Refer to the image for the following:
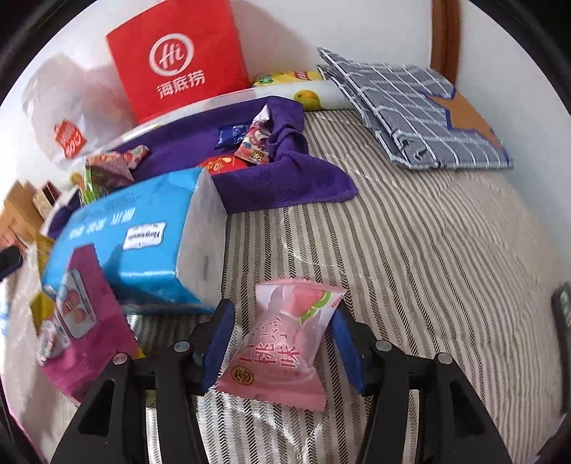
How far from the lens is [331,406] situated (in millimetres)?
91

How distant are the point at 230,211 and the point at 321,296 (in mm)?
110

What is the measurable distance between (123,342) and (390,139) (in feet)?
0.93

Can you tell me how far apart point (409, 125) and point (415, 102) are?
12.2 centimetres

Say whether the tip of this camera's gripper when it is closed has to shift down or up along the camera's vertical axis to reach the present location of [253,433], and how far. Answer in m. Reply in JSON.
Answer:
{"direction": "down", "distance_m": 0.062}

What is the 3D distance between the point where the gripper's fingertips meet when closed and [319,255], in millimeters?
44

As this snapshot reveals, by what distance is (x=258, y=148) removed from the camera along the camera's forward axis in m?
0.19

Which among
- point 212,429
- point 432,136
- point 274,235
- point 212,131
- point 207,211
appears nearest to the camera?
point 212,429

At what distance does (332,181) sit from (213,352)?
0.15 m

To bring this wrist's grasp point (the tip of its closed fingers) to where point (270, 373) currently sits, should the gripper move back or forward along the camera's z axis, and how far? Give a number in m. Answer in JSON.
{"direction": "back", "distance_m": 0.039}

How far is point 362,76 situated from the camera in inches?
8.56

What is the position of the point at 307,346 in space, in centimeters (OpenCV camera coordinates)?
(1.2, 4.6, 9.6)

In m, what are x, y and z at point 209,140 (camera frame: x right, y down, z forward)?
(-0.099, -0.147, 0.264)

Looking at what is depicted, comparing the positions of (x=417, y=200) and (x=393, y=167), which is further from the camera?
(x=393, y=167)

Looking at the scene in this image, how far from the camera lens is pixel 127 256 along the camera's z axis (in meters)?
0.09

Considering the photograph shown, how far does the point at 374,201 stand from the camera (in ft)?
0.56

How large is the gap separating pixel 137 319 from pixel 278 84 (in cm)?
37.3

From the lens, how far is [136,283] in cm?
8.9

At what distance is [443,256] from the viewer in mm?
133

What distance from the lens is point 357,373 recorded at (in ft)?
0.22

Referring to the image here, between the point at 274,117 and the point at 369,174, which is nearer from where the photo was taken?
the point at 369,174

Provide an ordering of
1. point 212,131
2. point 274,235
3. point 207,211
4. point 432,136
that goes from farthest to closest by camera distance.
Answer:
point 212,131 → point 432,136 → point 274,235 → point 207,211

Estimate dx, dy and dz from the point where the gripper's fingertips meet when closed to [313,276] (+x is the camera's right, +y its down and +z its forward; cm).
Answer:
(1.9, -1.9, 0.9)

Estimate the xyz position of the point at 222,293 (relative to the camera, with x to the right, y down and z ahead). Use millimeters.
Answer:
(-39, 30, 139)

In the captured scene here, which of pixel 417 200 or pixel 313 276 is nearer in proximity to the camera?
pixel 313 276

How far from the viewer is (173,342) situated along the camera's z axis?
120 millimetres

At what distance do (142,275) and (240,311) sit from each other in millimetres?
64
